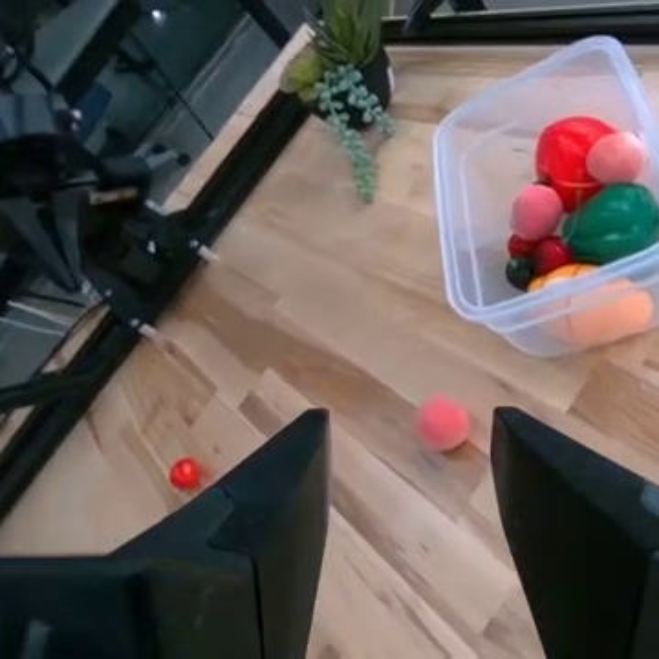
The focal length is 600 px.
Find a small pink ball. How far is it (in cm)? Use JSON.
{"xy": [537, 216], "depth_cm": 36.7}
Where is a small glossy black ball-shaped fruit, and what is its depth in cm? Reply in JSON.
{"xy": [520, 266], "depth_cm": 37.8}
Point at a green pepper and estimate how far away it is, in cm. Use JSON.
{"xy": [614, 229], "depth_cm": 33.0}
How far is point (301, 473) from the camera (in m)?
0.079
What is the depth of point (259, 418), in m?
0.492
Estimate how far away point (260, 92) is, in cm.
81.6
